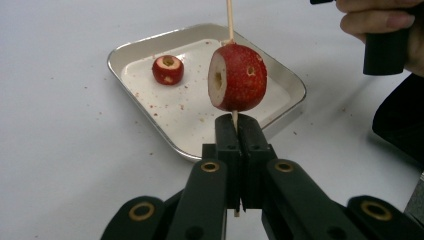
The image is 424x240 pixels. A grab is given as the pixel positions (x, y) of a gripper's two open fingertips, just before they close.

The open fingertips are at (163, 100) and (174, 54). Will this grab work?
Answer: Yes

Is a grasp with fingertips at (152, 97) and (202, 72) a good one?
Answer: No

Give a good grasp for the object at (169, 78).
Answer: [[140, 74], [194, 76]]

